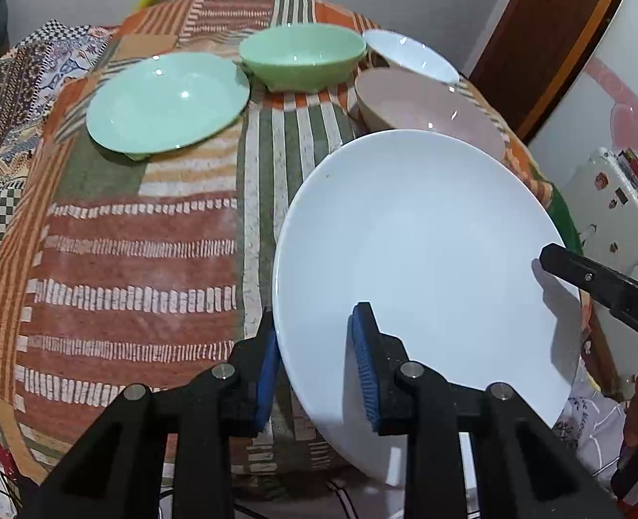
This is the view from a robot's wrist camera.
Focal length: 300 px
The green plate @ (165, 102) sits 26.0 cm from the camera.
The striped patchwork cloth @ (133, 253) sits 18.5 cm from the camera.
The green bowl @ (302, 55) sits 31.2 cm from the camera.
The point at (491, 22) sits 139.6 cm from the camera.
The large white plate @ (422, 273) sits 14.7 cm from the camera.
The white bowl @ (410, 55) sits 35.6 cm from the camera.
